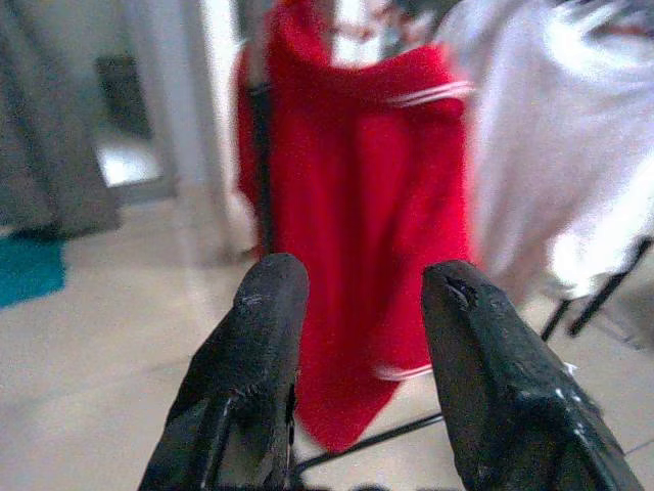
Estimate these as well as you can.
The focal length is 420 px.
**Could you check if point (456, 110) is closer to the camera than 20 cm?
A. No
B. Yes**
A. No

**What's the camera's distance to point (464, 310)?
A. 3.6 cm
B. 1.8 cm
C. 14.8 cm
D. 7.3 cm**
D. 7.3 cm

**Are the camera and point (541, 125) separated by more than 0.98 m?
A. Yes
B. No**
B. No

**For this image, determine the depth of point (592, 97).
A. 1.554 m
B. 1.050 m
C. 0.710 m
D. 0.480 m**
D. 0.480 m

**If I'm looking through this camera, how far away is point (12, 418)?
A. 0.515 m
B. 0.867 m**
B. 0.867 m

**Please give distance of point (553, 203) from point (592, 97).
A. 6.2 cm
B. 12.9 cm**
B. 12.9 cm

